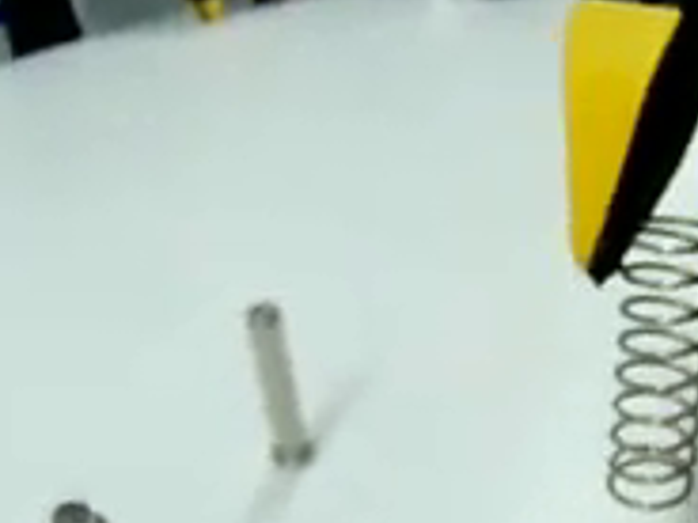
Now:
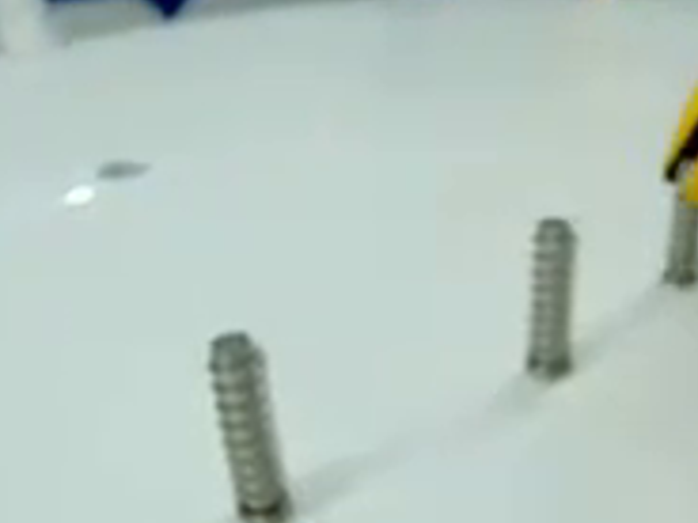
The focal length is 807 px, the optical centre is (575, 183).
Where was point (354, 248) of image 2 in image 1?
out of view
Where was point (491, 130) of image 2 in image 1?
[84, 249]
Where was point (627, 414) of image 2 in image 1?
out of view
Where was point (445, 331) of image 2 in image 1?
out of view
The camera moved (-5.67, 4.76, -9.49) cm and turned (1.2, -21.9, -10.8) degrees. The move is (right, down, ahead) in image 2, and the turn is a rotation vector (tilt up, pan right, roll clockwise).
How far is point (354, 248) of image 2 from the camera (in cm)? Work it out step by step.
Match in image 1: out of view, so can't triangulate
Depth by eye ≈ 37.7 cm
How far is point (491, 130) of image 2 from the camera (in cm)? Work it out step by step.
Match in image 1: (84, 249)
Lens distortion: too large to triangulate
Depth by eye ≈ 57.8 cm
